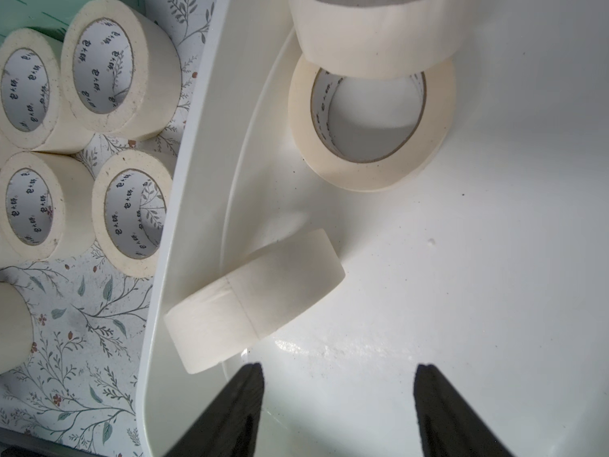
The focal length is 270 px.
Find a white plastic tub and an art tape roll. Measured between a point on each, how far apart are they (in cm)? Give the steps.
White plastic tub: pixel (542, 270), depth: about 19.8 cm
Art tape roll: pixel (120, 55), depth: about 29.8 cm
Gap across the image: about 44.1 cm
Depth gap = 29.8 - 19.8 = 10.0 cm
Straight-line distance = sqrt(gap across the image^2 + depth gap^2) = sqrt(44.1^2 + 10.0^2) = 45.2 cm
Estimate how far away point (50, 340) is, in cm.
36.3
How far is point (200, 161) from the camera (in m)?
0.192
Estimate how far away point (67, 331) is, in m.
0.353
